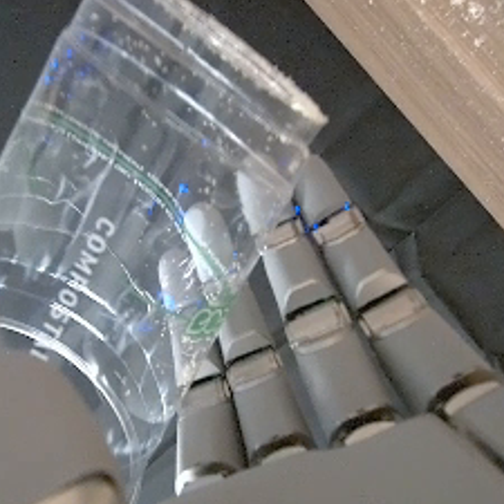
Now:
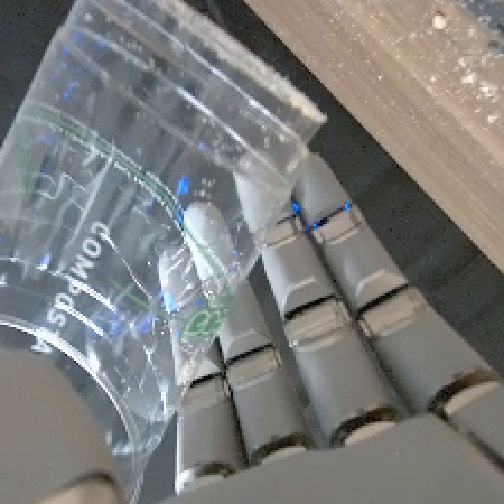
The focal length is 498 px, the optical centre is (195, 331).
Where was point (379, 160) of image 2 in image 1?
[368, 91]
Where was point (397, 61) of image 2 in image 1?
out of view
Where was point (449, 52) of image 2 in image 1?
out of view
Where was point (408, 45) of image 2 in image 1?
out of view
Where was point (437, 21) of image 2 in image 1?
out of view
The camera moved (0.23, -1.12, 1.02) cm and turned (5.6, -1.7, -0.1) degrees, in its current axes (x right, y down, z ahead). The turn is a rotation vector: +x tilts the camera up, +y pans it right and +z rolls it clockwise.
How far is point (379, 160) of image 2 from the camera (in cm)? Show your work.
Match in image 1: (368, 91)
Lens distortion: small, but non-square pixels can throw off triangulation
Depth ~ 45.6 cm
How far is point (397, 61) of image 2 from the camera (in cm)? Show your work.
Match in image 1: out of view, so can't triangulate
Depth ~ 28.9 cm
